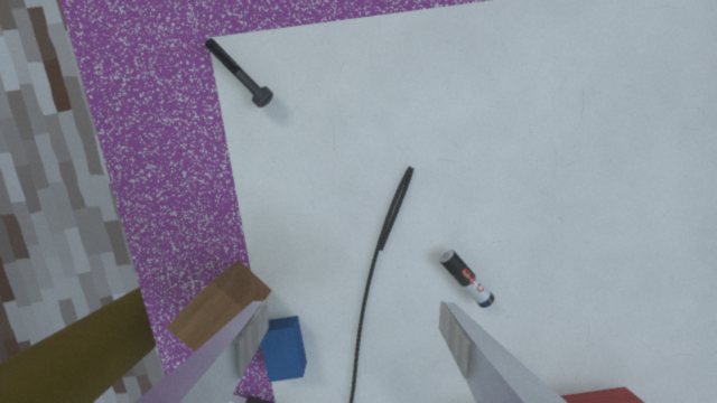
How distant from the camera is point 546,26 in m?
0.19

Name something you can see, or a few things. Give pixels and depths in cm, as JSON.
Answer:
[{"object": "battery", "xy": [466, 279], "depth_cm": 20.2}, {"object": "bolt", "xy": [259, 93], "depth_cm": 18.3}, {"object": "block", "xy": [283, 349], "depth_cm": 20.5}]

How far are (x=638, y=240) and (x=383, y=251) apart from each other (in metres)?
0.21

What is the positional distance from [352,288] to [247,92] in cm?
17.2

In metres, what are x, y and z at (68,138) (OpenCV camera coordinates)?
(-1.003, -0.219, 0.919)

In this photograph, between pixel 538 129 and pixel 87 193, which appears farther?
pixel 87 193

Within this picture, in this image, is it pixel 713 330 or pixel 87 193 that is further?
pixel 87 193

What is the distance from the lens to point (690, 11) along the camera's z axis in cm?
19.3

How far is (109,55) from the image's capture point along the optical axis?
19.3 cm

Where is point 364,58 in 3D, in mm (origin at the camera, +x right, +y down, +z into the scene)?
(5, -105, 195)

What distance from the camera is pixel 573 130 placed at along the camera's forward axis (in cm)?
20.3

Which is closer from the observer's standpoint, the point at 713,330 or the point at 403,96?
the point at 403,96

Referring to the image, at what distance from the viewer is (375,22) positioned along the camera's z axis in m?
0.19

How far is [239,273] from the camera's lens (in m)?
0.20

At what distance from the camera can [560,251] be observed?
0.704 feet

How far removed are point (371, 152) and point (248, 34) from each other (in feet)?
0.41

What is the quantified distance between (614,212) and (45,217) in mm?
1520

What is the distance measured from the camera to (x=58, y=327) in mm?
1003
